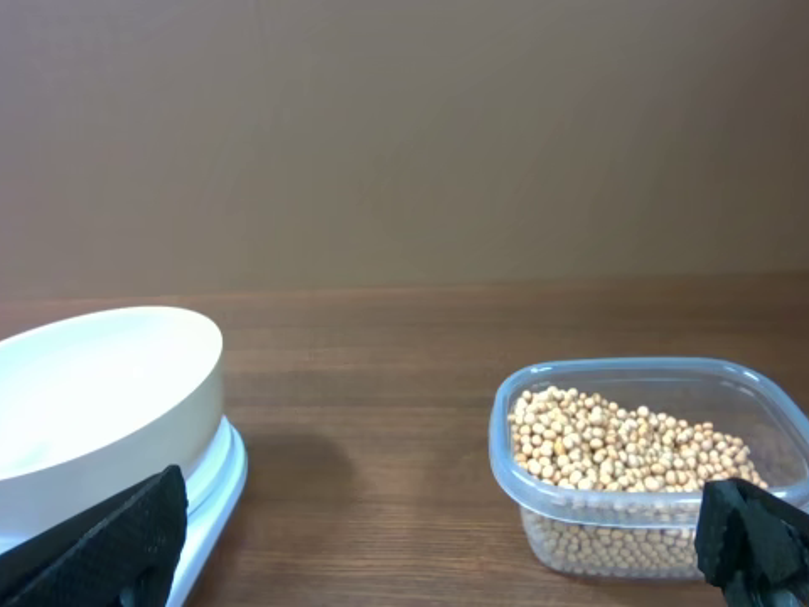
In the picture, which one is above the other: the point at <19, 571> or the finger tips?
the finger tips
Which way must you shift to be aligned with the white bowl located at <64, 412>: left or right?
left
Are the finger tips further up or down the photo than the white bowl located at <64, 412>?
down
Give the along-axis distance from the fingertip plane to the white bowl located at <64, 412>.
roughly 22.6 cm
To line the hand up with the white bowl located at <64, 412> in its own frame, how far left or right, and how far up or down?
left by 26.1 cm; down by 14.6 cm
